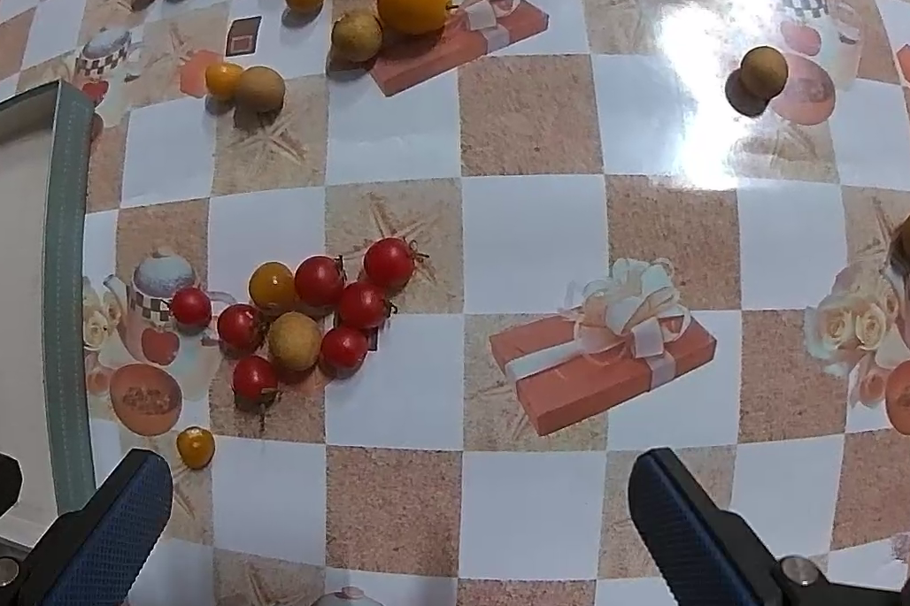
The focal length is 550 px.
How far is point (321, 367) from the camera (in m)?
0.260
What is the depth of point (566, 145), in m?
0.239
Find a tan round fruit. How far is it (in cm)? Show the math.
Pixel: (296, 340)
Edge pixels: (286, 371), (301, 312)
Size in the image = √((301 - 286)² + (371 - 312)²) = 61 px
Real size ≈ 2.7 cm
Distance from the camera = focal length · real size / size in the image = 550 · 2.7 / 61 = 24.3 cm
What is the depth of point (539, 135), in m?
0.242
